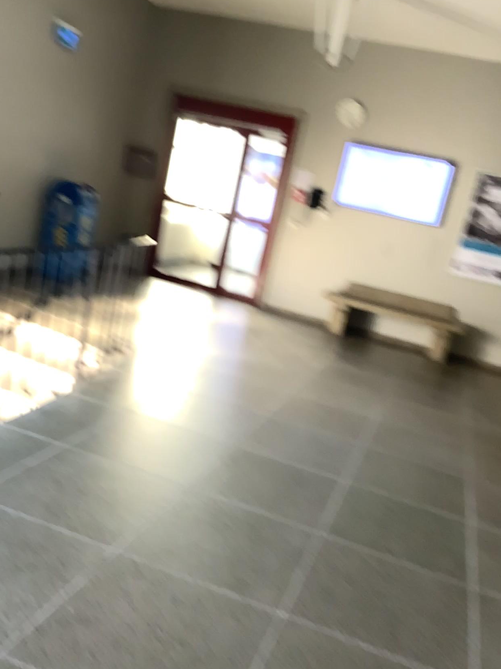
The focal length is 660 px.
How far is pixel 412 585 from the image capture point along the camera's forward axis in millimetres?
2712

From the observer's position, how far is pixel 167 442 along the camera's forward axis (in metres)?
3.65

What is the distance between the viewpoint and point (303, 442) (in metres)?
4.11

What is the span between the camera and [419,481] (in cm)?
387

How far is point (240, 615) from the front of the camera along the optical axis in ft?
7.49

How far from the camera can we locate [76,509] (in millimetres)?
2751

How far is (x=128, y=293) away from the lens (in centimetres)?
474

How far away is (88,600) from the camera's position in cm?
220

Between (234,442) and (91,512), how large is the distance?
1.26m

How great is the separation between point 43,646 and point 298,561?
1111mm

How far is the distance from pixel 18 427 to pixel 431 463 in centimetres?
254

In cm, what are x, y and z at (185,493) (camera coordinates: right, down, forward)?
(-31, 76, 309)

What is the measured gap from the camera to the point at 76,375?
4360mm

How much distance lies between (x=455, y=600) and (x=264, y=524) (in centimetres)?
87

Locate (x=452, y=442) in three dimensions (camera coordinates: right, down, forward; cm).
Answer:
(148, 79, 475)

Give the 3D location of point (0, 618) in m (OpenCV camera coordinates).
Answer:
(-0.78, 0.89, 2.04)
